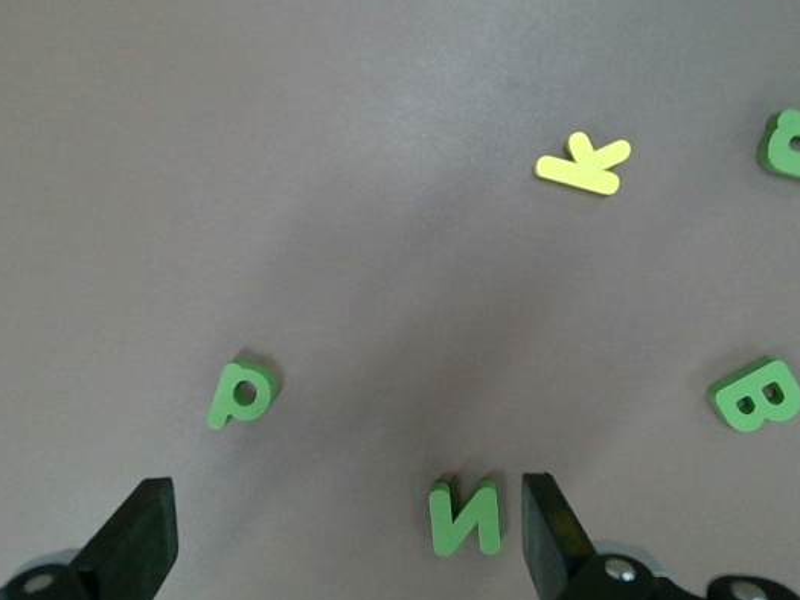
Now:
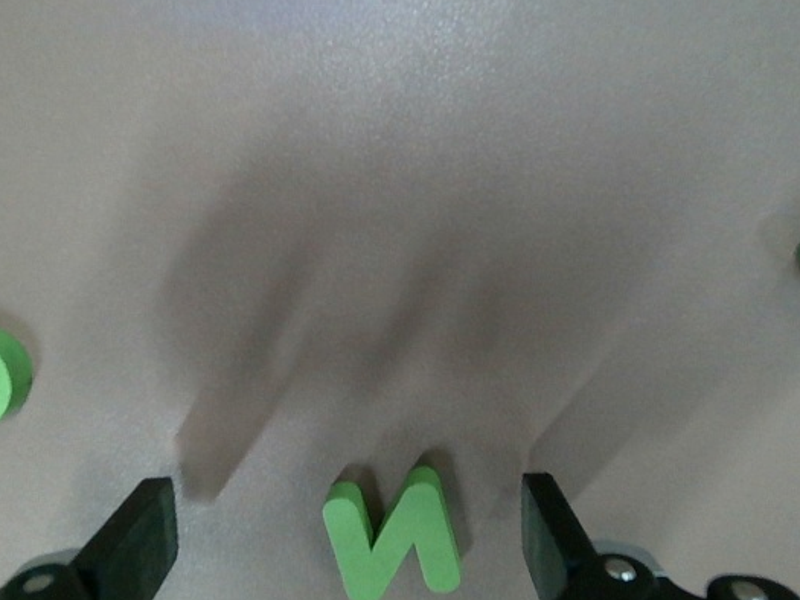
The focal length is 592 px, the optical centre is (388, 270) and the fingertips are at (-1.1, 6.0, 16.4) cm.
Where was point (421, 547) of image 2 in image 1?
[481, 525]
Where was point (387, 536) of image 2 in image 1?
[463, 516]
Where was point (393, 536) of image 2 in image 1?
[466, 517]
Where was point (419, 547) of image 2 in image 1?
[480, 525]
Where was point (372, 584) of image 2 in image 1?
[449, 543]
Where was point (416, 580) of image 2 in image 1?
[475, 545]
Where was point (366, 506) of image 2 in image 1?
[451, 497]
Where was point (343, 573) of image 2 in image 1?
[434, 535]
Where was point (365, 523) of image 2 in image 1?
[451, 506]
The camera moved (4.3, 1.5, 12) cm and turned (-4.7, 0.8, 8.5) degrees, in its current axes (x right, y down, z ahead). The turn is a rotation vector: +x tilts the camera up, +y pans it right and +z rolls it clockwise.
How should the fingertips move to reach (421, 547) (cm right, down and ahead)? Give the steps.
Match in image 1: (481, 525)
Lens distortion: small
With the camera's turn undone = (481, 525) rotated by (4.7, -0.8, -8.5) degrees = (502, 454)
Parallax in y = 454 - 547 = -93 px
Pixels from centre = 454 - 270 = 184 px
Depth = (focal length * move down - pixels from centre * move ahead) / parallax = (592 * 1.5 - 184 * 12) / (-93) = (888 - 2208) / (-93) = -1320 / (-93) = 14.2 cm
Right of the camera = (x - centre x) * depth / focal length = (421 - 388) * 14.2 / 592 = 0.8 cm
Down from the camera = (y - centre y) * depth / focal length = (547 - 270) * 14.2 / 592 = 6.6 cm
From the fingertips = (right, down, depth) - fingertips = (0.8, 6.6, 14.2) - (-1.1, 6.0, 16.4) = (1.9, 0.6, -2.2) cm
Between the fingers? yes
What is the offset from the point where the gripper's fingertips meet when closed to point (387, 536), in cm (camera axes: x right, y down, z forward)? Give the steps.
Match in image 1: (463, 516)
Lens distortion: small
With the camera's turn undone = (463, 516) rotated by (4.7, -0.8, -8.5) degrees = (483, 448)
Parallax in x = 483 - 387 = 96 px
Pixels from centre = 483 - 388 = 95 px
Depth = (focal length * move right - pixels from centre * move ahead) / parallax = (592 * 4.3 - 95 * 12) / 96 = (2545.6 - 1140) / 96 = 1405.6 / 96 = 14.6 cm
Right of the camera = (x - centre x) * depth / focal length = (387 - 388) * 14.6 / 592 = 0.0 cm
Down from the camera = (y - centre y) * depth / focal length = (536 - 270) * 14.6 / 592 = 6.6 cm
From the fingertips = (right, down, depth) - fingertips = (0.0, 6.6, 14.6) - (-1.1, 6.0, 16.4) = (1.1, 0.6, -1.8) cm
Between the fingers? yes
